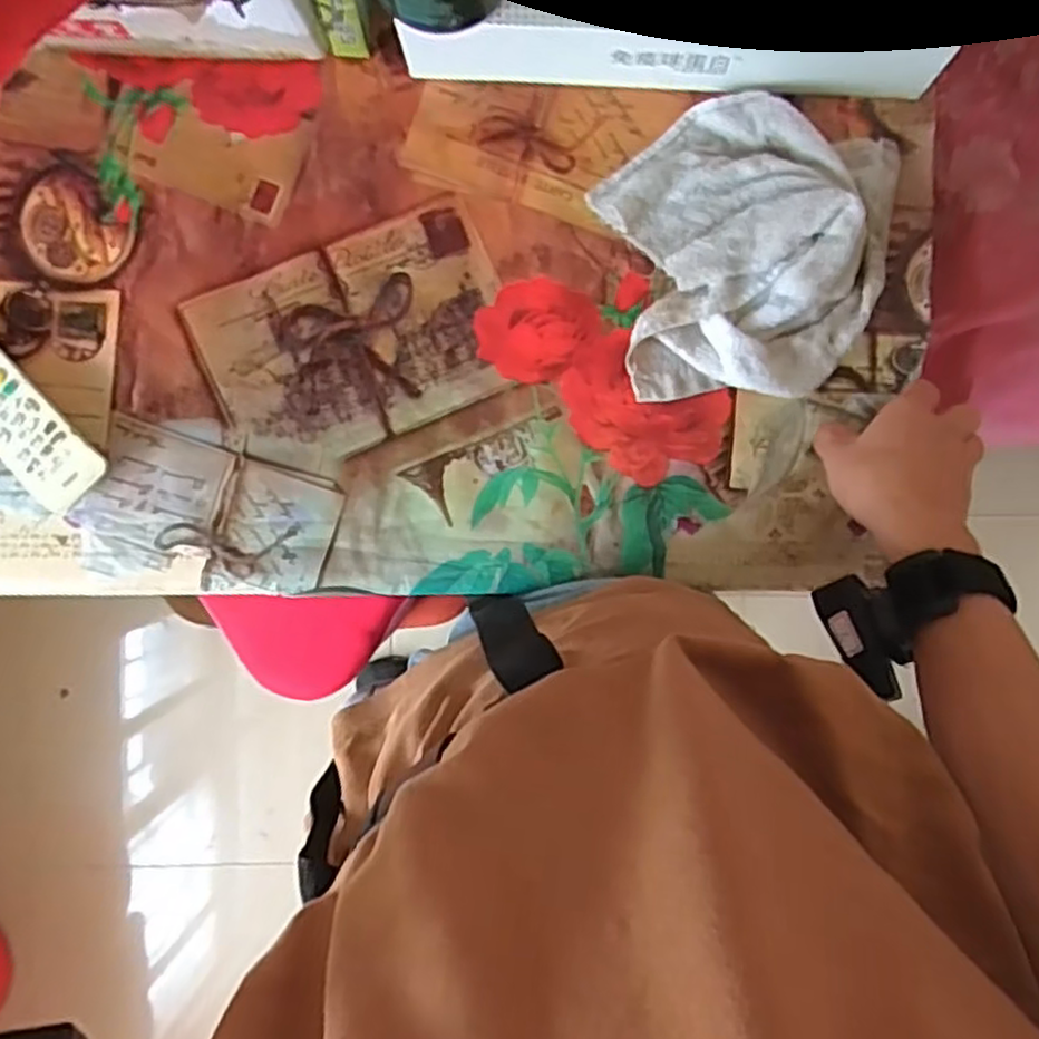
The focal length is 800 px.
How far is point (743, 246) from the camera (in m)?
0.50
